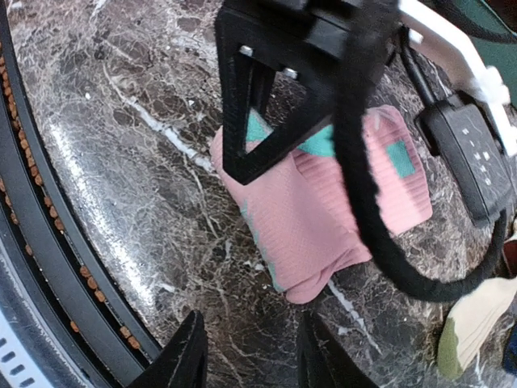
**If a second camera were placed far out along the first camera's view direction, facing back at it, which object would it see as closer, the tan sock near (474, 314) or the bundled pink sock near (295, 208)?
[A] the bundled pink sock
[B] the tan sock**
[B]

**Seen from the camera, in which direction would pushing the tan sock near (474, 314) sideways first bring it nearer to the bundled pink sock near (295, 208): left or right?
[A] left
[B] right**
[A]

**Say someone nudges the tan sock near (474, 314) straight toward the middle of the picture. Would it slide left or right?
[A] left
[B] right**
[A]

**Would the tan sock near (474, 314) need a longer hook than the bundled pink sock near (295, 208) to pull it in to the camera?
[A] no
[B] yes**
[B]

